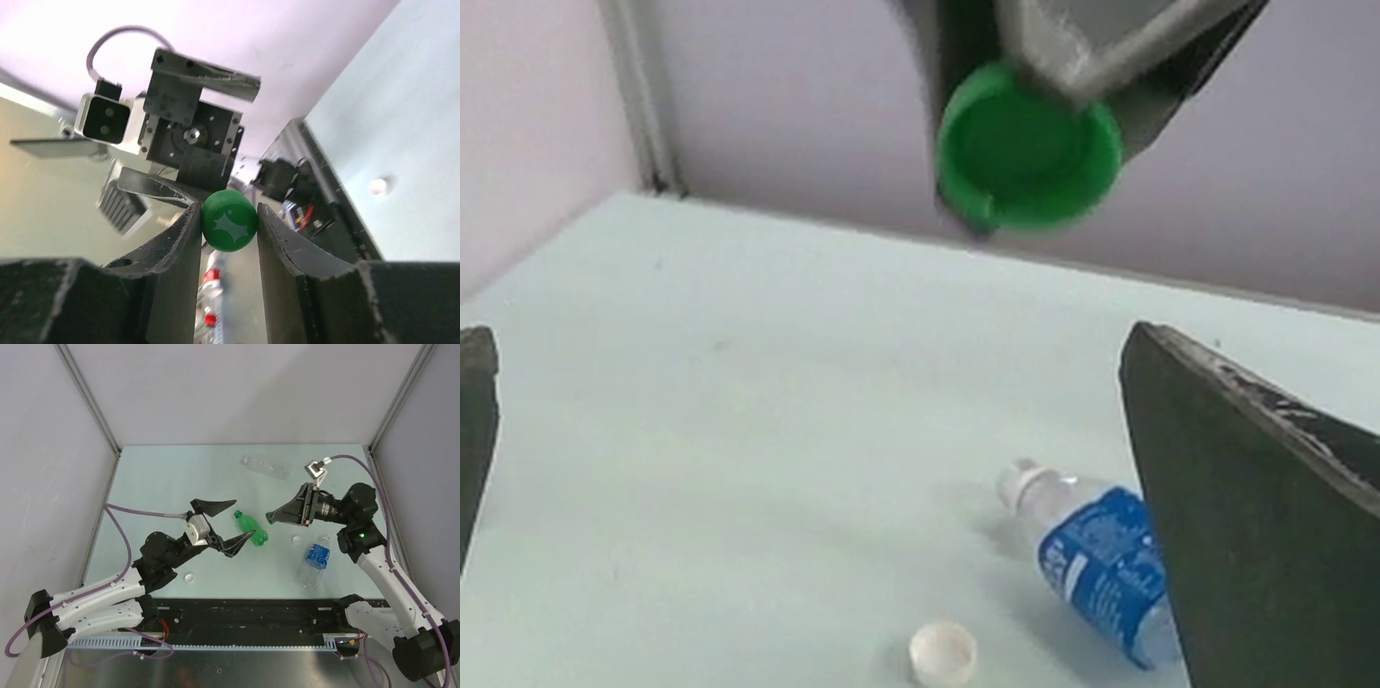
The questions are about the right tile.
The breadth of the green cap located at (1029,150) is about 3 cm.
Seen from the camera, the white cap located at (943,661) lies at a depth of 50 cm.
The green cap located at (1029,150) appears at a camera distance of 19 cm.
